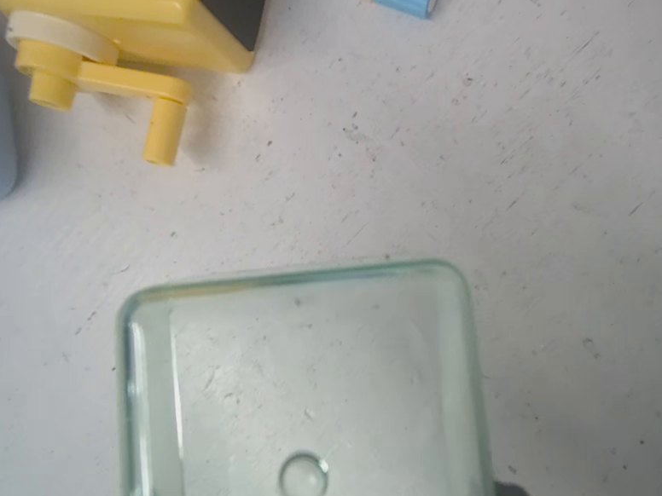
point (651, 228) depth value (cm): 16.8
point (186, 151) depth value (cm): 19.4
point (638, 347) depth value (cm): 16.7
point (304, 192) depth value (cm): 18.6
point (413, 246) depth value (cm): 17.8
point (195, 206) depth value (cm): 19.2
